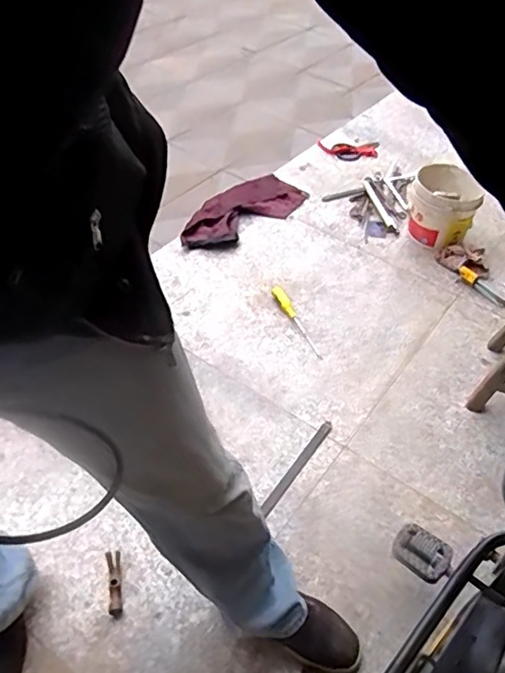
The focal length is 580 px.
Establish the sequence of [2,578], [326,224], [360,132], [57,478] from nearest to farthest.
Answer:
[2,578], [57,478], [326,224], [360,132]

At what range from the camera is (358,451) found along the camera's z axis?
1.236 metres

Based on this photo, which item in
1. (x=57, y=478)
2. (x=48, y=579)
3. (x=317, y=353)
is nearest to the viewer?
(x=48, y=579)

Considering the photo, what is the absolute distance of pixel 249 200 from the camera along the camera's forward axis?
1786mm

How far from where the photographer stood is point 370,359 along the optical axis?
4.616 ft

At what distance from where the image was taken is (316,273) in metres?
1.623

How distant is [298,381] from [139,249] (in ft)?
2.848

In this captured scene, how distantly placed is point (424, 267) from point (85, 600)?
1.193 metres

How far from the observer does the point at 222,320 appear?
147.8 cm

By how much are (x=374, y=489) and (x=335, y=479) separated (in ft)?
0.267

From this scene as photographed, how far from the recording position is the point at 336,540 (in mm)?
1106

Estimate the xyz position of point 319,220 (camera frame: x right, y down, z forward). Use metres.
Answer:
(0.208, -0.356, 1.765)

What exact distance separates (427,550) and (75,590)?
2.004 feet

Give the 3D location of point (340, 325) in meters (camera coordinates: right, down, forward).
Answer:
(0.229, -0.028, 1.485)

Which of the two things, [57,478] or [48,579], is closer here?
[48,579]

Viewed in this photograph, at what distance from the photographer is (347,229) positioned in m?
1.741

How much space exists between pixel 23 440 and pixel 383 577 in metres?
0.762

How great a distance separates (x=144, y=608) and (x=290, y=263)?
3.159ft

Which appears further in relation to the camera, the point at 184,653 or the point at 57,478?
the point at 57,478

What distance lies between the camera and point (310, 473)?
119.8cm

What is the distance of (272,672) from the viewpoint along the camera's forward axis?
950mm

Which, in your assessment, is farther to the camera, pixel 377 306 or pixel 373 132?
pixel 373 132

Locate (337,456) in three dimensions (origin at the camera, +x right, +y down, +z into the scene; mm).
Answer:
(183, 253, 1226)
